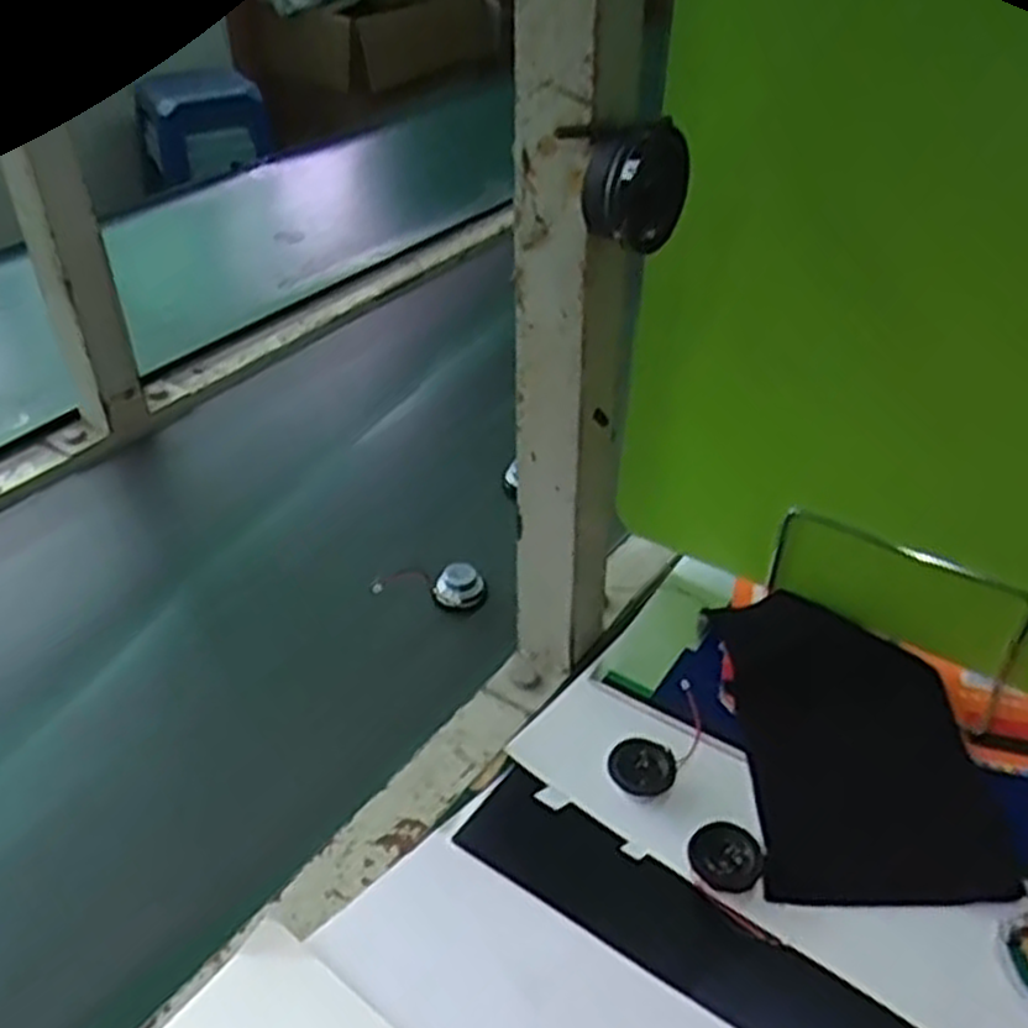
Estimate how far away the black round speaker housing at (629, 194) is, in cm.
43.1
